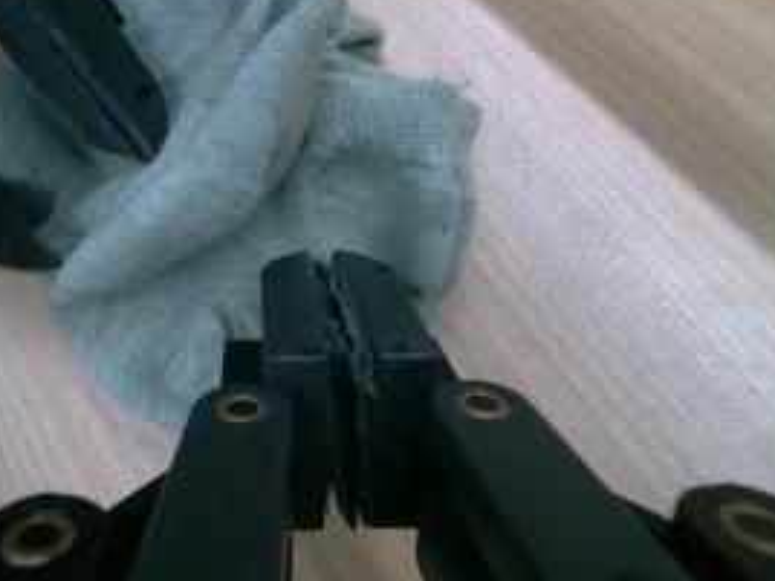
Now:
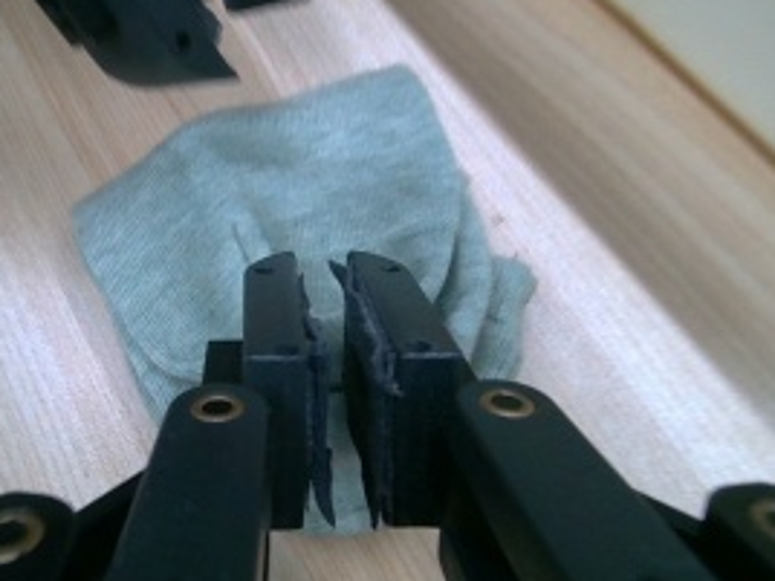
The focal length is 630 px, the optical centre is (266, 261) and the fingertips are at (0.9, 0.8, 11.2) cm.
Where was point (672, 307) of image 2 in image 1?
[674, 158]
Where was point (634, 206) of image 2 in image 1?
[624, 50]
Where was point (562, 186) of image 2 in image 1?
[537, 37]
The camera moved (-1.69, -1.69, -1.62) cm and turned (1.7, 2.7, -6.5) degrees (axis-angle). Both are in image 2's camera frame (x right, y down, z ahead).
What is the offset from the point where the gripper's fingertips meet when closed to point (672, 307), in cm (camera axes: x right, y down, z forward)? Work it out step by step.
In image 1: (674, 158)
Lens distortion: small
Corrected for the turn = (674, 158) rotated by (-1.7, -2.7, 6.5) degrees = (639, 223)
Parallax in y = 223 - 307 = -84 px
Pixels from centre = 223 - 261 = -38 px
Depth = (focal length * move down - pixels from centre * move ahead) / parallax = (630 * (-1.69) - (-38) * (-1.62)) / (-84) = (-1064.7 - 61.56) / (-84) = -1126.26 / (-84) = 13.4 cm
Right of the camera = (x - centre x) * depth / focal length = (672 - 266) * 13.4 / 630 = 8.6 cm
Down from the camera = (y - centre y) * depth / focal length = (307 - 261) * 13.4 / 630 = 1.0 cm
Offset = (right, down, depth) - fingertips = (8.6, 1.0, 13.4) - (0.9, 0.8, 11.2) = (7.7, 0.2, 2.2) cm
Between the fingers? no
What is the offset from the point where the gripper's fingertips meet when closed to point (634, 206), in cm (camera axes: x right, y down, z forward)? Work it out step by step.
In image 1: (624, 50)
Lens distortion: small
Corrected for the turn = (624, 50) rotated by (-1.7, -2.7, 6.5) degrees = (603, 114)
Parallax in y = 114 - 206 = -92 px
Pixels from centre = 114 - 261 = -147 px
Depth = (focal length * move down - pixels from centre * move ahead) / parallax = (630 * (-1.69) - (-147) * (-1.62)) / (-92) = (-1064.7 - 238.14) / (-92) = -1302.84 / (-92) = 14.2 cm
Right of the camera = (x - centre x) * depth / focal length = (634 - 266) * 14.2 / 630 = 8.3 cm
Down from the camera = (y - centre y) * depth / focal length = (206 - 261) * 14.2 / 630 = -1.2 cm
Offset = (right, down, depth) - fingertips = (8.3, -1.2, 14.2) - (0.9, 0.8, 11.2) = (7.4, -2.0, 3.0) cm
Between the fingers? no
